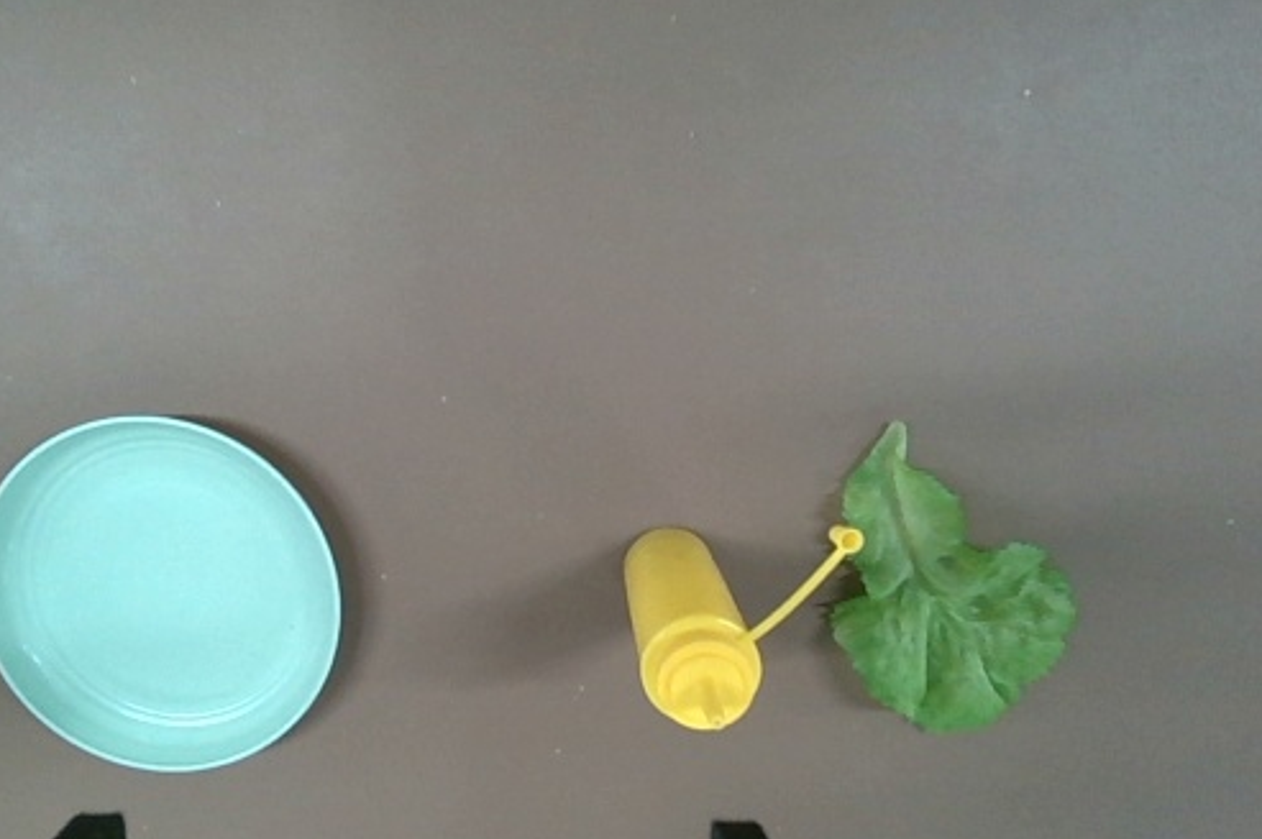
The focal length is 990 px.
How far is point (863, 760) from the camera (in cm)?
54.9
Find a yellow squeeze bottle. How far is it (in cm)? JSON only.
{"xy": [694, 638], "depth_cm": 38.6}
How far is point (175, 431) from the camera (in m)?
0.506
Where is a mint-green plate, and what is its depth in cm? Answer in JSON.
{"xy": [154, 569], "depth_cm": 53.8}
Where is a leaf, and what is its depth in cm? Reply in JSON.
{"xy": [956, 625], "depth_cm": 51.7}
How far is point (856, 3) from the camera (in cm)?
46.1
